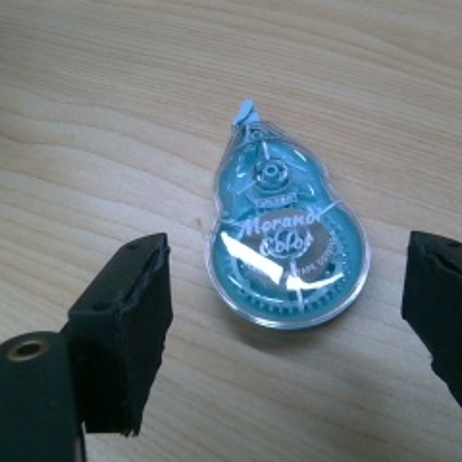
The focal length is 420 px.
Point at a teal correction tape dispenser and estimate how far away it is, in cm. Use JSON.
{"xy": [287, 251], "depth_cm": 12.9}
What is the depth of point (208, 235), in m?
0.153
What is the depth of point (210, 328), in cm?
13.5
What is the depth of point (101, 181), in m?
0.170
